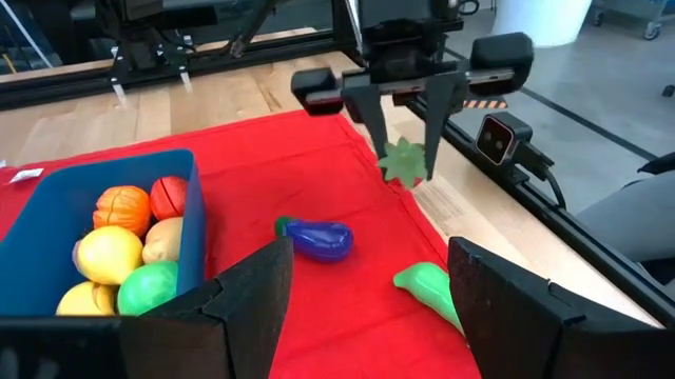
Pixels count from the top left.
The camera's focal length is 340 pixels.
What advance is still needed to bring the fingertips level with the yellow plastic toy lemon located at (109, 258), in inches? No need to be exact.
5 in
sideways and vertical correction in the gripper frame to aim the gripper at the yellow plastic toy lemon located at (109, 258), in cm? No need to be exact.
18 cm to the left, 8 cm down
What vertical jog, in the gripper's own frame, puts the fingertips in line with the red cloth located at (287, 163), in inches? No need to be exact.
2 in down
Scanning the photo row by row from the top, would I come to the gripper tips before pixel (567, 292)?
Yep
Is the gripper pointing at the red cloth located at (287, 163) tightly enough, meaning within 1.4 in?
Nope
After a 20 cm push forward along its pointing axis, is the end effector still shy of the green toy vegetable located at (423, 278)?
Nope
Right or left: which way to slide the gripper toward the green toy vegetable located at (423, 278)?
Right
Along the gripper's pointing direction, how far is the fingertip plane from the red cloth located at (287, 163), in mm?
293 mm
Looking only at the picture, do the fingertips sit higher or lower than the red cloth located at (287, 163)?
Lower
